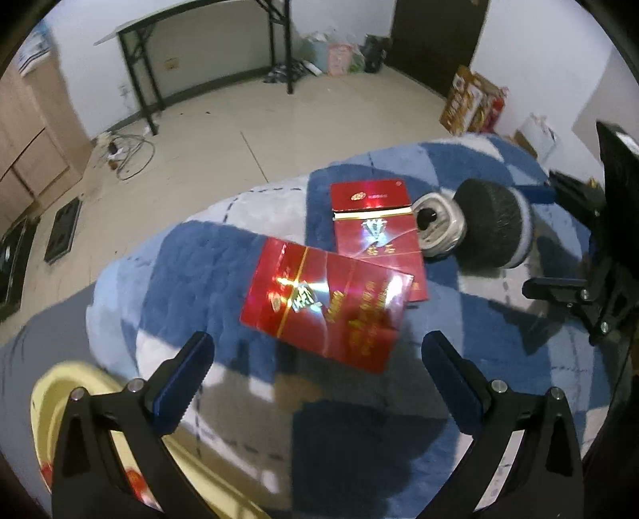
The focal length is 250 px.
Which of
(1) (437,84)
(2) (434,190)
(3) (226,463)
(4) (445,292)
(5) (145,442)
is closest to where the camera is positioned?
(5) (145,442)

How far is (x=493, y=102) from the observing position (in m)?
0.835

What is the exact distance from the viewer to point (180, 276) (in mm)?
164

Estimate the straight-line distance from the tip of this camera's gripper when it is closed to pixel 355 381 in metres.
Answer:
0.050

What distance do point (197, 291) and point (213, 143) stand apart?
1.076 metres

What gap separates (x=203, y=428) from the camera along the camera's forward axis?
12.5cm

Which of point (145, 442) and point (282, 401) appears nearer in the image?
point (145, 442)

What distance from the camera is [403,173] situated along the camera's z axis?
0.724 feet

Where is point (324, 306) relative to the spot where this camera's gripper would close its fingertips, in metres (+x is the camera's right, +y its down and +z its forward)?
(0.005, -0.012, -0.001)

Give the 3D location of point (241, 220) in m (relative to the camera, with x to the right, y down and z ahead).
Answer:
(-0.057, -0.033, 0.184)

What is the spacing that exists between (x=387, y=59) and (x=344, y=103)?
114.2 centimetres

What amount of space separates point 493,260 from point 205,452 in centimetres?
24.0

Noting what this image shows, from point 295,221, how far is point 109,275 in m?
0.178

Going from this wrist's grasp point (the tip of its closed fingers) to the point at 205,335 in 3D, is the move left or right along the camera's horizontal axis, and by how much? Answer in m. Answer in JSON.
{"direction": "left", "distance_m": 0.048}

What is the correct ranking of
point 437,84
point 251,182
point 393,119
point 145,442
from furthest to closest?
point 437,84 > point 393,119 > point 251,182 > point 145,442

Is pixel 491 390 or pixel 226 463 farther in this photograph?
pixel 226 463

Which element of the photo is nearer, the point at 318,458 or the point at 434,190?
the point at 318,458

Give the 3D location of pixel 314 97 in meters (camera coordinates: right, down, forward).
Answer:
(-0.004, -0.975, 1.216)

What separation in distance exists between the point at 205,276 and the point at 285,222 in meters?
0.071

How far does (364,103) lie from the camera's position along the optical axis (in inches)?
47.67

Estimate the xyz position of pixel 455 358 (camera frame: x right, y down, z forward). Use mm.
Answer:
(53, 36, 78)

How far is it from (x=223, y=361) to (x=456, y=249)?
0.193m

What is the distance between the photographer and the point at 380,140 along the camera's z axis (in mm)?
1035

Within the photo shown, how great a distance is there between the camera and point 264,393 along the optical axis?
140 mm

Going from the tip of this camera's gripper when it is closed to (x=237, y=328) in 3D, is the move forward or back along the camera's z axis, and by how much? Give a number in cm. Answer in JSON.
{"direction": "forward", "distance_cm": 2.3}

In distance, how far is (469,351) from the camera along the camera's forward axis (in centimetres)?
14.9

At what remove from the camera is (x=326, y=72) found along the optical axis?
1406 millimetres
